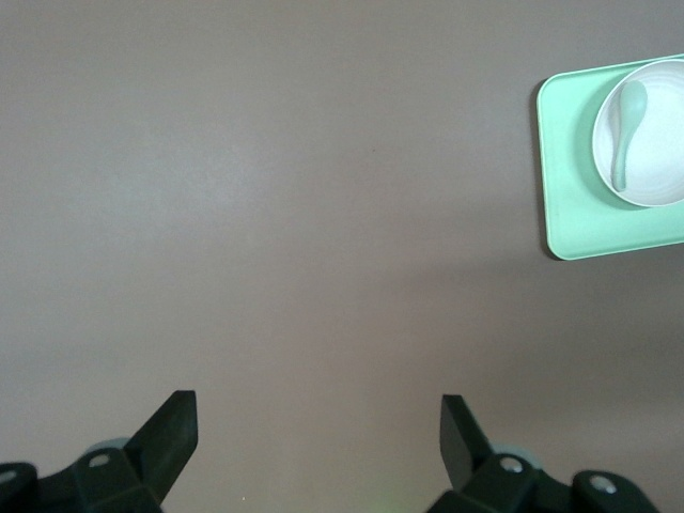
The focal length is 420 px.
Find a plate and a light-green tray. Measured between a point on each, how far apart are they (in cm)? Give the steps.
Plate: pixel (654, 168), depth ≈ 59.0 cm
Light-green tray: pixel (590, 223), depth ≈ 61.2 cm
Offset across the image ≈ 11.2 cm
Depth offset = 61.2 − 59.0 = 2.2 cm
Total distance = √(offset across the image² + depth offset²) = √(11.2² + 2.2²) = 11.4 cm
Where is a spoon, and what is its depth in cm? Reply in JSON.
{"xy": [633, 95], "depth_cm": 56.8}
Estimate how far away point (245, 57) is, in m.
0.571
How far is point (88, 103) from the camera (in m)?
0.576
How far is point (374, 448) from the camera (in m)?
0.664
